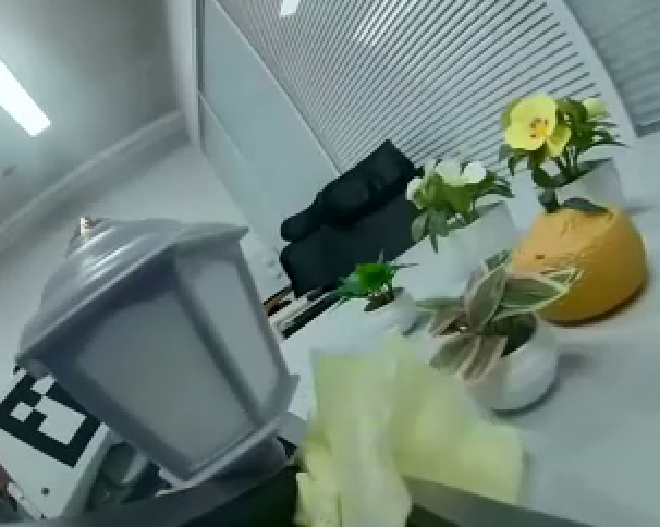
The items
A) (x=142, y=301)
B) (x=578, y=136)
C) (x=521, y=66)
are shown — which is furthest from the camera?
(x=521, y=66)

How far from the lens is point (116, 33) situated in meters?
1.981

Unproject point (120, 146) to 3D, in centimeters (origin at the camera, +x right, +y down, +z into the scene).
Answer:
(-209.8, -123.3, 294.6)

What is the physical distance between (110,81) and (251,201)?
165.4cm

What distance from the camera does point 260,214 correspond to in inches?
119.09

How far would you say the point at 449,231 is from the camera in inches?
14.20

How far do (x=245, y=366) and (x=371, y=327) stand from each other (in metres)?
0.294

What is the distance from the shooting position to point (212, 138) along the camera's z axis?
2.903 metres

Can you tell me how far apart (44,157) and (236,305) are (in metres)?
3.718

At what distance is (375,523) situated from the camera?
0.229 ft

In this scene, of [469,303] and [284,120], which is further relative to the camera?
[284,120]

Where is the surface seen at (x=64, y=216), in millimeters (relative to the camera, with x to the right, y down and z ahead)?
(-2822, -573, 2935)

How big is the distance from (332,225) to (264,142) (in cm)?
110.7

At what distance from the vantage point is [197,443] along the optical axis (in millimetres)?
76

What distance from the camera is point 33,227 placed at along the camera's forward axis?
110.33 inches

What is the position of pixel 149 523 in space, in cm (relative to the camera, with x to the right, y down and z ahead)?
(-4.0, 5.7, 5.4)

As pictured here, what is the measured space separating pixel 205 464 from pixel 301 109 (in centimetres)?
157.8

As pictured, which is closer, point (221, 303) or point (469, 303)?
point (221, 303)

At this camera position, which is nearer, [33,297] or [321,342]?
[321,342]

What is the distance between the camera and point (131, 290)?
0.065 m

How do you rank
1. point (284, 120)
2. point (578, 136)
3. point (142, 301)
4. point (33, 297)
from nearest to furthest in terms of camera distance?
1. point (142, 301)
2. point (578, 136)
3. point (284, 120)
4. point (33, 297)

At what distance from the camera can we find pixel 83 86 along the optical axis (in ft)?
7.150

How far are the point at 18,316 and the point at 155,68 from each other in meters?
2.867
